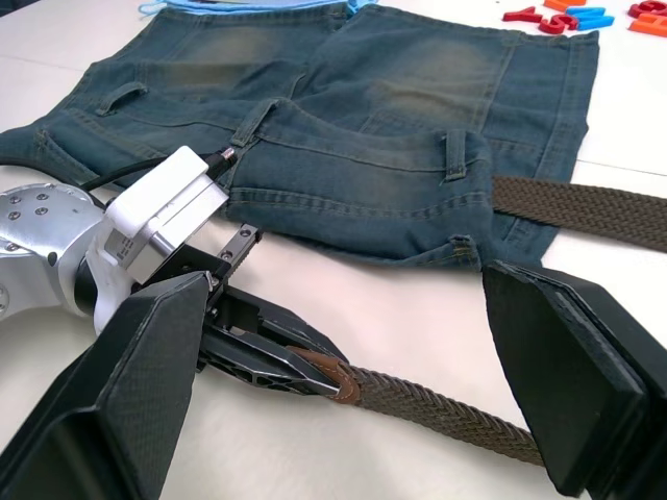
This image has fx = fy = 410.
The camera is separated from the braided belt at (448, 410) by 7.3 in.
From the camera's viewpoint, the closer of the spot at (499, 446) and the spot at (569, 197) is the spot at (499, 446).
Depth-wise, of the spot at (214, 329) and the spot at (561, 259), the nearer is the spot at (214, 329).
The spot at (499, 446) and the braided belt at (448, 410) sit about 1.0 in from each other.
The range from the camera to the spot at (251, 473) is 7.7 in.
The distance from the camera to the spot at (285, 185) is 11.8 in.
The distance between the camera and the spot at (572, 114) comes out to 13.0 in.
